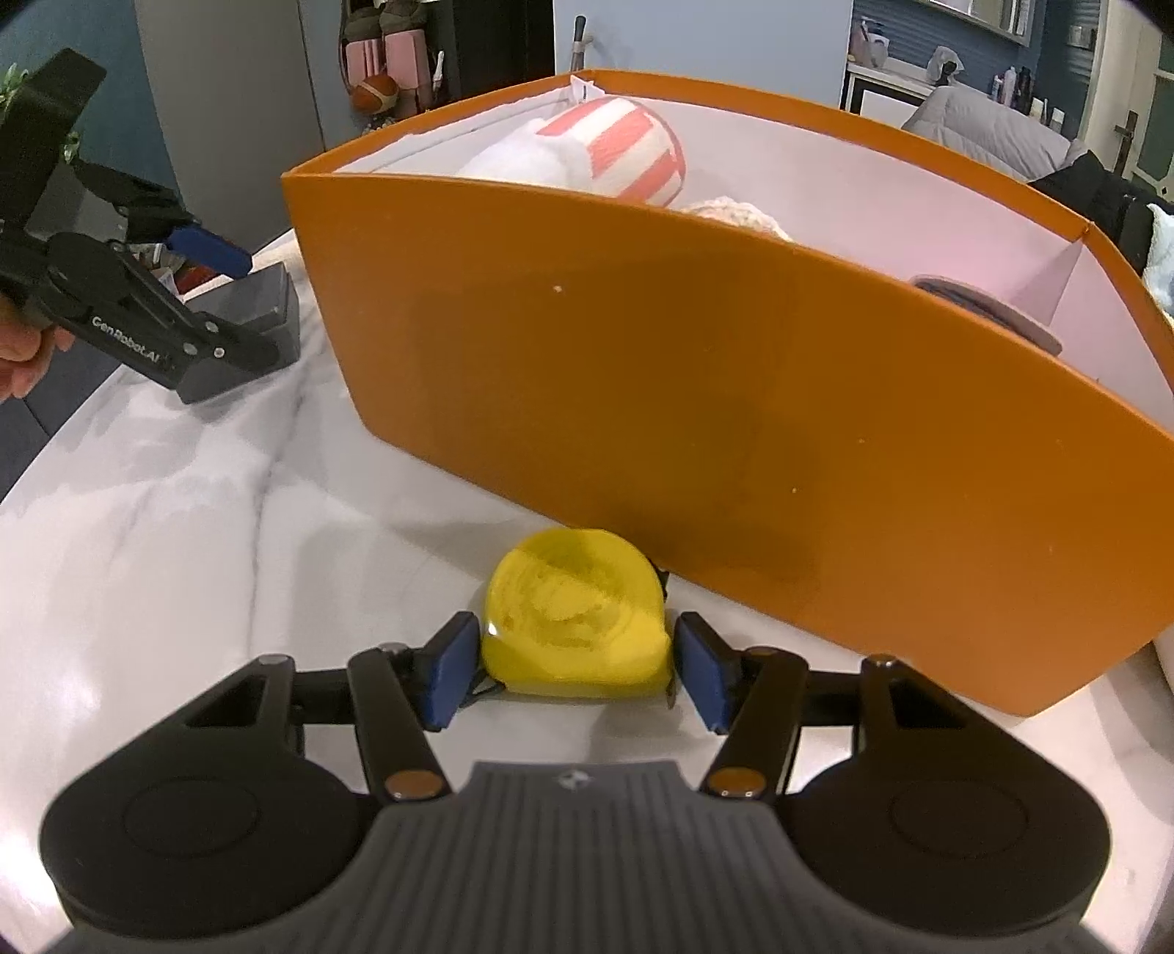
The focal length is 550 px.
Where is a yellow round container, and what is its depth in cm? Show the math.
Location: (572, 601)
Endpoints: (485, 608), (664, 617)
Size in the image = √((664 − 485)² + (617 − 608)²) = 179 px
True size ≈ 4.4 cm
Depth = focal length × true size ÷ size in the image = 550 × 4.4 ÷ 179 = 13.5 cm
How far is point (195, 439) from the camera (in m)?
0.227
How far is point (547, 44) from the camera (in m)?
2.353
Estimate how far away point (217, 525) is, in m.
0.195
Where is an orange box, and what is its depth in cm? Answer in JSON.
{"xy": [841, 452], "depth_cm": 10.9}
